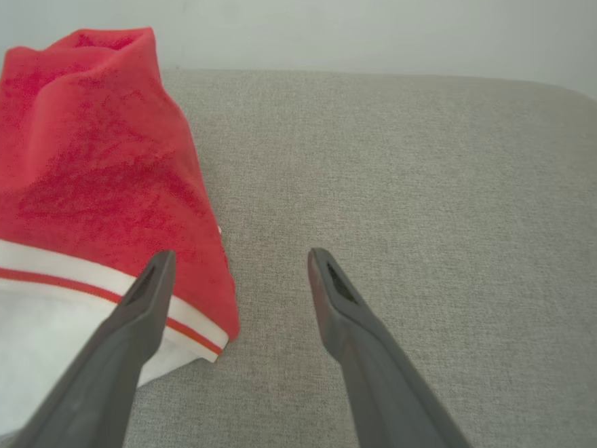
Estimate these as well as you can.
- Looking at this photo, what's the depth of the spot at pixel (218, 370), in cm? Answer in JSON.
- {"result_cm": 17.7}
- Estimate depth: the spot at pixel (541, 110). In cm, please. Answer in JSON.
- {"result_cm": 36.3}
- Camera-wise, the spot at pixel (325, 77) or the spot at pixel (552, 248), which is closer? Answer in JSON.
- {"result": "spot at pixel (552, 248)"}
